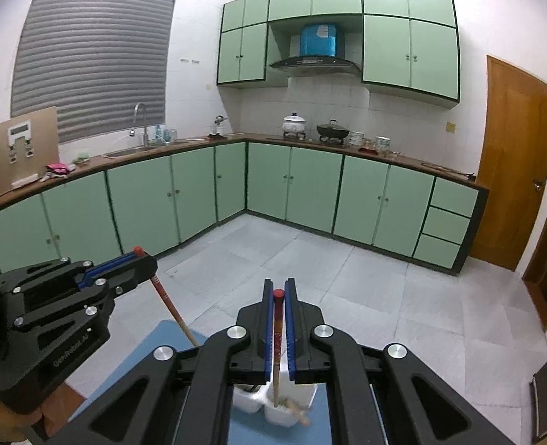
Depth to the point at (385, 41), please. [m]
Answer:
~1.28 m
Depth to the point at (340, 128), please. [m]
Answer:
~1.92 m
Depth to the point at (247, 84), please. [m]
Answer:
~2.27 m
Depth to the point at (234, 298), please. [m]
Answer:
~1.35 m
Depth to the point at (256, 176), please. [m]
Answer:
~2.28 m
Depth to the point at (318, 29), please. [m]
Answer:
~1.63 m
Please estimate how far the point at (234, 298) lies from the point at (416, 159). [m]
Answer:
~1.88 m
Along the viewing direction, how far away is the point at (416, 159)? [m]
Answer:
~1.80 m
